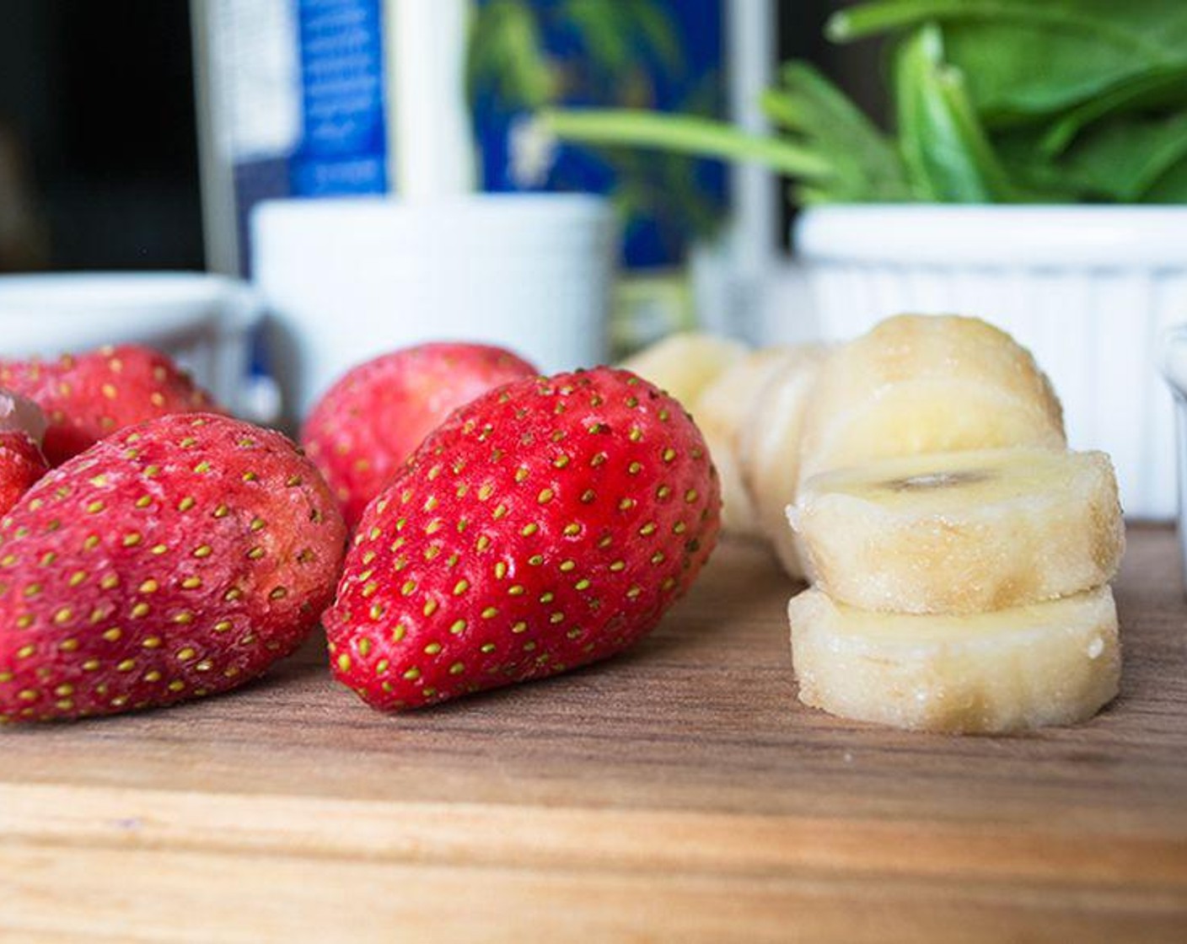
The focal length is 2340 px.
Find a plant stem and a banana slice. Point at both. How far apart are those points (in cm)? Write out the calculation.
Plant stem: at (683, 136), depth: about 37.4 cm
Banana slice: at (959, 662), depth: about 20.9 cm
Offset across the image: about 7.3 cm
Depth offset = 37.4 - 20.9 = 16.5 cm
Straight-line distance = sqrt(offset across the image^2 + depth offset^2) = sqrt(7.3^2 + 16.5^2) = 18.0 cm
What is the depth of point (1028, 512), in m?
0.211
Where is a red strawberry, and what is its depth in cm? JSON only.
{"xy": [523, 542], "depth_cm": 21.4}
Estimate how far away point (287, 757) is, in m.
0.208
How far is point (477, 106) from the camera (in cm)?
38.4
